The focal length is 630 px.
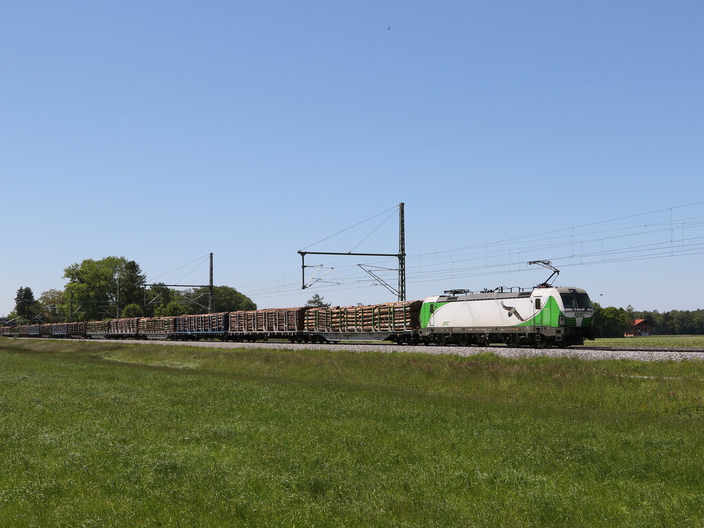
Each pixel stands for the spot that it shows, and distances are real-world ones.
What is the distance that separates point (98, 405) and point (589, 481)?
1536 cm

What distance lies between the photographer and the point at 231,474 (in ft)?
37.4

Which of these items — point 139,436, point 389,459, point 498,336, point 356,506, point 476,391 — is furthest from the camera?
point 498,336

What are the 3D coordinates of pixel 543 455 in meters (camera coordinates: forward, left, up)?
(13.13, -3.94, -3.95)

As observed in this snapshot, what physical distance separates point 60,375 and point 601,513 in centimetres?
2977

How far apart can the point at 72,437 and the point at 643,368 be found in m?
21.0

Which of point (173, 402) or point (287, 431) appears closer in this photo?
point (287, 431)

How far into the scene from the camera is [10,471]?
1169 cm

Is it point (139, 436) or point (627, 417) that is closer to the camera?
point (139, 436)

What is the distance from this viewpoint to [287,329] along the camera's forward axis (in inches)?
2398

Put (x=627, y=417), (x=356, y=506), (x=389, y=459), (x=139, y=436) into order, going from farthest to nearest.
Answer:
(x=627, y=417) > (x=139, y=436) > (x=389, y=459) > (x=356, y=506)

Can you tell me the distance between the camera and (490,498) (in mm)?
10146

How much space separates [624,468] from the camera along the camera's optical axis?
12190mm

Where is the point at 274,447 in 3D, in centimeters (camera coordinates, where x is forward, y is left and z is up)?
(1382, 169, -401)

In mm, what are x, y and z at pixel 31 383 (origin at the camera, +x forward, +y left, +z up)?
(27723, 14142, -5283)

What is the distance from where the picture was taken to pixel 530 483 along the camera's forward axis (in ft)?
35.8

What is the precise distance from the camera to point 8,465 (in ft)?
39.7

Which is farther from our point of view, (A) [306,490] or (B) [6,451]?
(B) [6,451]

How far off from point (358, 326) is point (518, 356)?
23.9 metres

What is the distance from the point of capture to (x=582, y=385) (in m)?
24.0

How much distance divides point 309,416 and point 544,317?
22.9 metres

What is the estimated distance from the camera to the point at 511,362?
2912 cm

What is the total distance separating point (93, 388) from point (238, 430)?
489 inches
